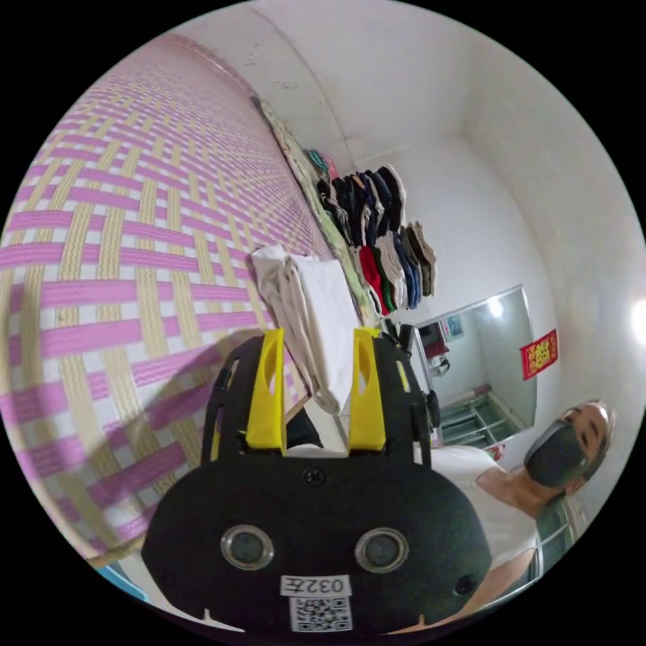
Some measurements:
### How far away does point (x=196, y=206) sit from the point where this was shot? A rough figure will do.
150 millimetres

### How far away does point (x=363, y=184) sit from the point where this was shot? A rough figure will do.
792 millimetres

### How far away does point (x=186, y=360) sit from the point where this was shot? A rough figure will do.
108 millimetres

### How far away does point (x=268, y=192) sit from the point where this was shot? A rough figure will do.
356 millimetres

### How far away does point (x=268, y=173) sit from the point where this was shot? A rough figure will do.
412 millimetres

